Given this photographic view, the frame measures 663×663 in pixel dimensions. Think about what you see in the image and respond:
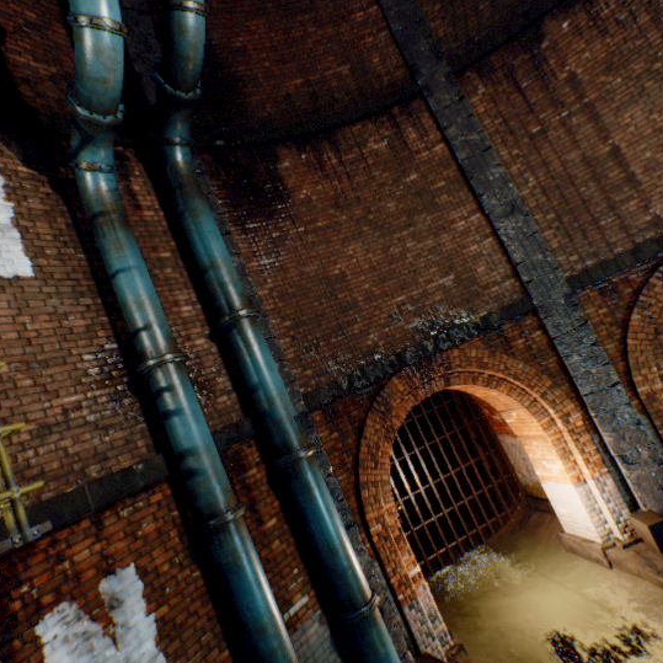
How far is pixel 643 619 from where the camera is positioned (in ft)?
18.8

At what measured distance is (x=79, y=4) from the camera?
153 inches

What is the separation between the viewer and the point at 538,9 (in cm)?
757

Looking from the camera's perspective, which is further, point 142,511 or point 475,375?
point 475,375

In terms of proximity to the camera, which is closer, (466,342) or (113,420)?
(113,420)

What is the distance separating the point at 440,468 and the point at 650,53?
12346 mm

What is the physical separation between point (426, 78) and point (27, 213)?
24.7ft

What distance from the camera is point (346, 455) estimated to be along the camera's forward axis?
21.1 ft

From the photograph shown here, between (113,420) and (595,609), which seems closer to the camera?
(113,420)

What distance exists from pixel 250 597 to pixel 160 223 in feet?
17.5

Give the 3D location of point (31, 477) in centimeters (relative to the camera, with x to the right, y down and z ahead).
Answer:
(-291, 142, 380)

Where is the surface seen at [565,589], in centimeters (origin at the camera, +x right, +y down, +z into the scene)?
(427, 472, 714)

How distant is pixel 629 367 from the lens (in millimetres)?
7071

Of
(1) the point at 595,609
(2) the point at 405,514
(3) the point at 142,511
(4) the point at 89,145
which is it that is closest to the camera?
(3) the point at 142,511

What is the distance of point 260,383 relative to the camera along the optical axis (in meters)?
5.52

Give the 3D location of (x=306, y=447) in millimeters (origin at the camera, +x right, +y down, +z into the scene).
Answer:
(-341, 1604, 5443)

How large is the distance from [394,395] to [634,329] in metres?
4.47

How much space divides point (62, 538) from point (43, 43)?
272 inches

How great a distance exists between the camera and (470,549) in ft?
31.3

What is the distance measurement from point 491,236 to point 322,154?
376 cm

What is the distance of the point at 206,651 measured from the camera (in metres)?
4.32

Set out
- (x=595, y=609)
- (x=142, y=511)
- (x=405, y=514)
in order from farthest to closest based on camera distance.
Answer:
(x=405, y=514) > (x=595, y=609) > (x=142, y=511)

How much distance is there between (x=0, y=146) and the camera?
5004 mm
